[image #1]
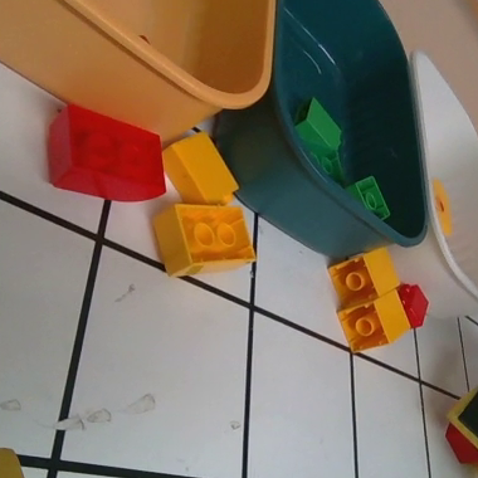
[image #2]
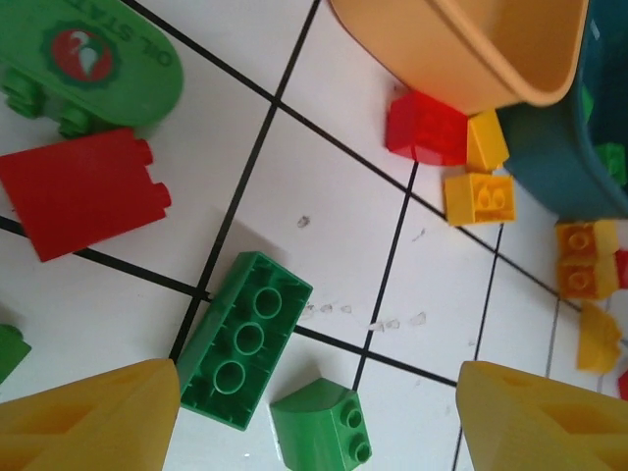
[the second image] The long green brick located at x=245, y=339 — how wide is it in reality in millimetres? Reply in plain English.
Approximately 36 mm.
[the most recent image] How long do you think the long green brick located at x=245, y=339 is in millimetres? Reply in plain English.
close to 63 mm
